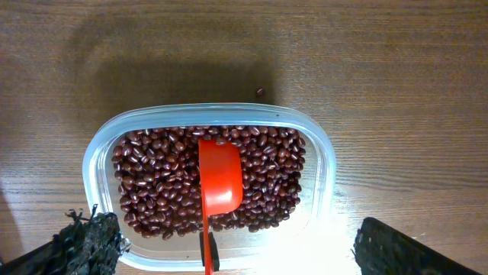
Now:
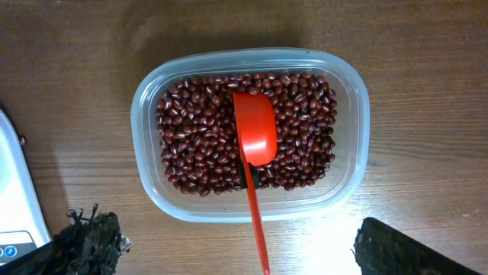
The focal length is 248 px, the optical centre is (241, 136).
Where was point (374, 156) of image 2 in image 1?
[340, 187]
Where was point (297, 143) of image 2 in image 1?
[264, 189]
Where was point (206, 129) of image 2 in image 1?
[169, 174]
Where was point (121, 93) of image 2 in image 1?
[76, 118]
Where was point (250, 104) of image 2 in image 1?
[216, 155]
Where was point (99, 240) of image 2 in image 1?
on the gripper
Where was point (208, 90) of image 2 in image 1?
[171, 138]
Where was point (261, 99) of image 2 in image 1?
[228, 149]
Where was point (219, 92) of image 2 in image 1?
[184, 137]
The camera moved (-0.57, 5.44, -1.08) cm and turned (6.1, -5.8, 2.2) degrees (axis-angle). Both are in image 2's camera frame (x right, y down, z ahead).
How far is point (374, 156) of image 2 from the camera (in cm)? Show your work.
Match in image 1: (340, 187)
Lens distortion: small
Corrected for the turn = (340, 187) rotated by (-6.1, 5.8, -2.2) degrees = (376, 214)
Parallax in y = 214 − 156 = 58 px
Pixels from centre = 214 − 136 = 78 px
Depth = (focal length × move down − pixels from centre × move ahead) / parallax = (248 × 5.44 − 78 × (-1.08)) / 58 = (1349.12 − (-84.24)) / 58 = 1433.36 / 58 = 24.7 cm
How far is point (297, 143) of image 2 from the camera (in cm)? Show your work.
Match in image 1: (264, 189)
Lens distortion: small
Corrected for the turn = (264, 189) rotated by (-6.1, 5.8, -2.2) degrees = (293, 217)
Parallax in y = 217 − 143 = 74 px
Pixels from centre = 217 − 136 = 81 px
Depth = (focal length × move down − pixels from centre × move ahead) / parallax = (248 × 5.44 − 81 × (-1.08)) / 74 = (1349.12 − (-87.48)) / 74 = 1436.6 / 74 = 19.4 cm
